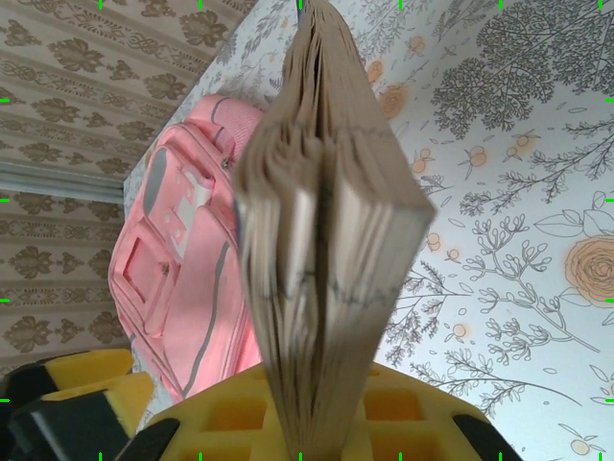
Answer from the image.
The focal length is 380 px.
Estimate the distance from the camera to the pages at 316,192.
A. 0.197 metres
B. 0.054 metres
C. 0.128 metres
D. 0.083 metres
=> B. 0.054 metres
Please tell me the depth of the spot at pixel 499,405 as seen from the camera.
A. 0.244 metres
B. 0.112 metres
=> A. 0.244 metres
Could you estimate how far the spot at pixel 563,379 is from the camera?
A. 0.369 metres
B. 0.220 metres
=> B. 0.220 metres
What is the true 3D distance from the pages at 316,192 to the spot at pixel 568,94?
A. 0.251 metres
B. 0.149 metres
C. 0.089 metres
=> A. 0.251 metres
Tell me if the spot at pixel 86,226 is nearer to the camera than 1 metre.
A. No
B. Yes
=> B. Yes
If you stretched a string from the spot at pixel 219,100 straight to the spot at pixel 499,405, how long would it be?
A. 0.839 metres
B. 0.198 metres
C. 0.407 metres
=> C. 0.407 metres
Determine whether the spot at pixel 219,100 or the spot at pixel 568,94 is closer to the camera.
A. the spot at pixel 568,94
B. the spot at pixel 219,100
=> A. the spot at pixel 568,94
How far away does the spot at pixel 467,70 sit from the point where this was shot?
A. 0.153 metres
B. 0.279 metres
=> B. 0.279 metres
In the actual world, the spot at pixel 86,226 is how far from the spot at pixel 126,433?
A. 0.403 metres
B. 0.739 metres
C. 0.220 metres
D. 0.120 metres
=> B. 0.739 metres
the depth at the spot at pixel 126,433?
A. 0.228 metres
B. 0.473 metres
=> A. 0.228 metres
